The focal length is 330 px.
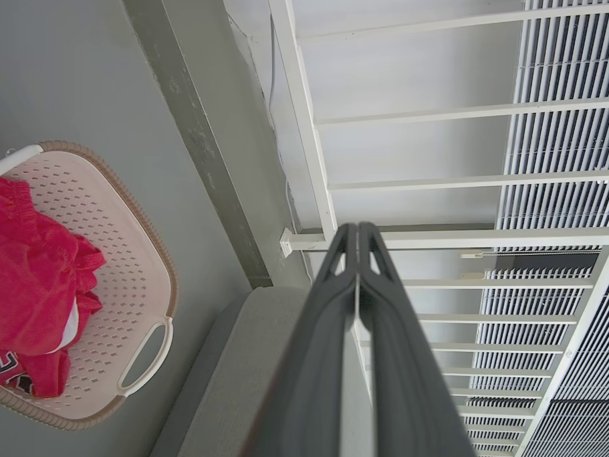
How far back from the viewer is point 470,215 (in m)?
0.982

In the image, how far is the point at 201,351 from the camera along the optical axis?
0.709 meters

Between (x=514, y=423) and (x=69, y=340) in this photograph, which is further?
(x=514, y=423)

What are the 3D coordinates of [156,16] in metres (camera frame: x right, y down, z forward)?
(-0.258, -0.371, 0.574)

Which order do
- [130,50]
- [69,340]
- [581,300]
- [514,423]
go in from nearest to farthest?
[69,340] < [130,50] < [581,300] < [514,423]

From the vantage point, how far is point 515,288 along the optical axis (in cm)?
100.8

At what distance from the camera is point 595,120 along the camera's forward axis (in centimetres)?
62.4

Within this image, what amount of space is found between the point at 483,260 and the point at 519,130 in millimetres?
478

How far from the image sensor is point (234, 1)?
2.527ft

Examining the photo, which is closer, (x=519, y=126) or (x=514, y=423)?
(x=519, y=126)

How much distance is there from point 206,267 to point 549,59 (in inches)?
34.18

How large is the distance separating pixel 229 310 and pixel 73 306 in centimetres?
37.3

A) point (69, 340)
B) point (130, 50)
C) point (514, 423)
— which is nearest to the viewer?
point (69, 340)

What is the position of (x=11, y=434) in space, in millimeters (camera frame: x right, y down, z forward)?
(-343, 242, 405)

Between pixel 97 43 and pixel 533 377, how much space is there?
1616 mm

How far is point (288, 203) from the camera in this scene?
1.056 m

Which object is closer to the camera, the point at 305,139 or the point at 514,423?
the point at 305,139

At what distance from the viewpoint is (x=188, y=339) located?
2.357 ft

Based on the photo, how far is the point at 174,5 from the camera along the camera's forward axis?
590mm

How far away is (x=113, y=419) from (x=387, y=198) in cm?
83.4

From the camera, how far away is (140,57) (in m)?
0.607

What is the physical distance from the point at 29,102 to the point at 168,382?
513mm

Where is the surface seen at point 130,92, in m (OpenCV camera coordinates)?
(-0.303, -0.239, 0.587)
